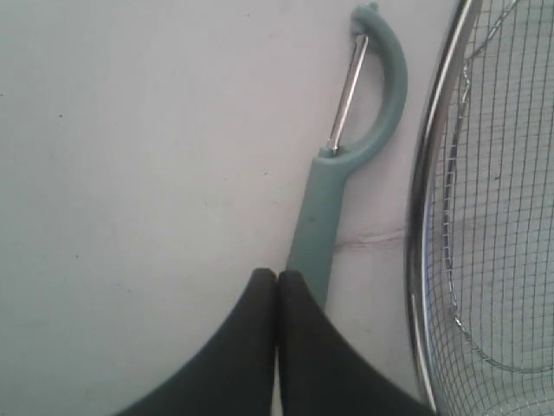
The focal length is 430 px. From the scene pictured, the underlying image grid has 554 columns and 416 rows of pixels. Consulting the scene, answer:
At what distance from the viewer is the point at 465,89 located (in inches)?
8.04

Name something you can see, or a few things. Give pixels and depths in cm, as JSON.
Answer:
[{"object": "basket", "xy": [415, 261], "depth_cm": 15.5}, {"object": "peeler", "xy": [319, 217], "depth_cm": 19.3}]

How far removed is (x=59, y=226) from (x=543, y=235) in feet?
0.801

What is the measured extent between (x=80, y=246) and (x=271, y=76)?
0.117 meters

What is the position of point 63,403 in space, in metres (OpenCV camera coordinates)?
(-0.106, 0.107, 0.216)

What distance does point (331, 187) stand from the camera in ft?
0.630

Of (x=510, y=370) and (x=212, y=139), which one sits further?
(x=510, y=370)

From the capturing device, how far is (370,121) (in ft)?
0.667

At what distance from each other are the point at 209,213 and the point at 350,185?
70 mm

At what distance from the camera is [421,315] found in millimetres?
155

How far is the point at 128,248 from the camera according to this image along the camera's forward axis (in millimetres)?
201

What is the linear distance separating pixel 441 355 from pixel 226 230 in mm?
144

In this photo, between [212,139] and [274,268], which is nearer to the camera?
[212,139]

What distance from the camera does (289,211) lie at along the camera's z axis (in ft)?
0.685

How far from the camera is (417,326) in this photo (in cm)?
15.6

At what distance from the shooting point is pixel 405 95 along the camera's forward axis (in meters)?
0.196

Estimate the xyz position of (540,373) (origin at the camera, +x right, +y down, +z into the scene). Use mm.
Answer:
(155, 107, 252)

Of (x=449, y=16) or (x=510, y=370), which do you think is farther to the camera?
(x=510, y=370)
